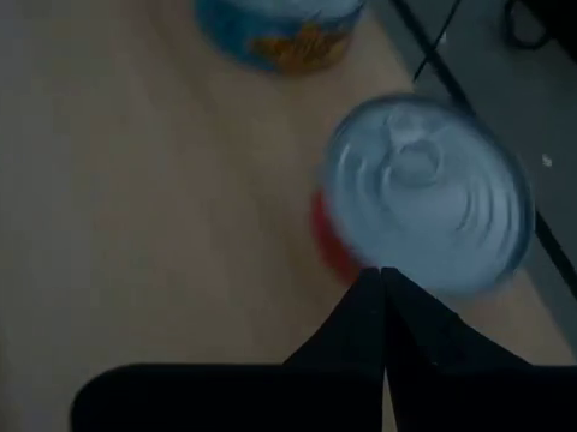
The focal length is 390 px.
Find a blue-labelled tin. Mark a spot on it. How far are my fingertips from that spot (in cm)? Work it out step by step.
Where the fingertips would meet: at (381, 284), depth ~ 10.9 cm
Blue-labelled tin: at (285, 35), depth ~ 17.8 cm
Ahead = object depth - fingertip depth = 17.8 - 10.9 = 6.9 cm
Right of the fingertips ~ -3.7 cm
Down from the fingertips ~ -10.2 cm
Total distance = sqrt(ahead**2 + right**2 + down**2) = sqrt(6.9**2 + (-3.7)**2 + (-10.2)**2) = 12.9 cm
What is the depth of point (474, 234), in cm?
15.1
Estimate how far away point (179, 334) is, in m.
0.139
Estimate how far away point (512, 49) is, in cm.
160.3
